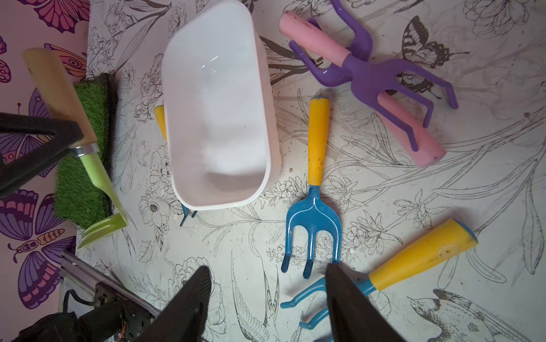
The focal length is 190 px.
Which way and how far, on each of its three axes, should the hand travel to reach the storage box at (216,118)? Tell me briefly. The move is 9.1cm left, 1.1cm up and 26.2cm forward.
